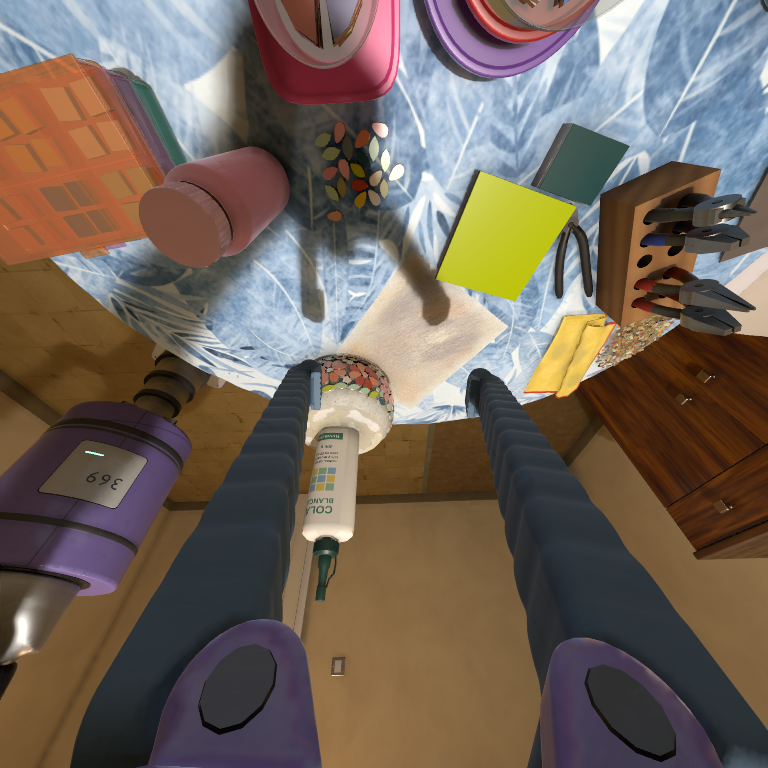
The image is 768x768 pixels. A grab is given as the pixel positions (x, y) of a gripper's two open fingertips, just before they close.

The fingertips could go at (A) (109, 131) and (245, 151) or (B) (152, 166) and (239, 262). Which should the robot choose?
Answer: B

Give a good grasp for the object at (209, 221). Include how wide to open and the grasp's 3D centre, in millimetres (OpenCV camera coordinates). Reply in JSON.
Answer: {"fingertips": [[161, 161], [239, 261]], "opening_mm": 76, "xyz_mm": [-145, -135, 227]}

